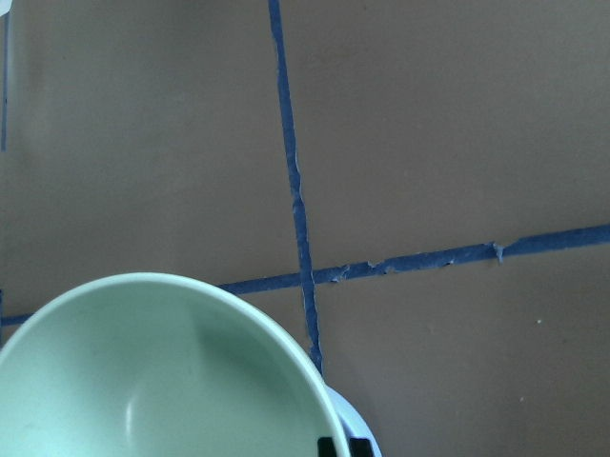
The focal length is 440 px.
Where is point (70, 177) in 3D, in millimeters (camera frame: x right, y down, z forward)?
(-249, -52, 465)

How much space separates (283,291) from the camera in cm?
32.4

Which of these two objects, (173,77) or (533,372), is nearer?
(533,372)

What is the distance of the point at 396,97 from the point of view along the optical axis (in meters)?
0.300

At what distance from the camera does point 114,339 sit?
193 millimetres

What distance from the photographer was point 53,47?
511mm

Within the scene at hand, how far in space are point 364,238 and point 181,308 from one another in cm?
14.4

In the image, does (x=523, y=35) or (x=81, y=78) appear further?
(x=81, y=78)

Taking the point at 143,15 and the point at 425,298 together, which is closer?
the point at 425,298

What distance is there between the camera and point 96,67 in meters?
0.466

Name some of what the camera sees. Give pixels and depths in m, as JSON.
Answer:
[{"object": "green bowl", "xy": [163, 370], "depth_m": 0.199}]

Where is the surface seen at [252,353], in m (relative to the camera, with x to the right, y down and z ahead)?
(-0.024, 0.056, 0.196)

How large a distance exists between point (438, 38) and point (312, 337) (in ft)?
0.719

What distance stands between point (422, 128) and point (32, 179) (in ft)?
1.440

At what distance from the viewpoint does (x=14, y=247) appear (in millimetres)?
499

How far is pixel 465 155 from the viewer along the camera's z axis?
273mm

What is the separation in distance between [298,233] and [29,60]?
17.53 inches

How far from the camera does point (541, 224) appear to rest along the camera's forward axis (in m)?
0.248
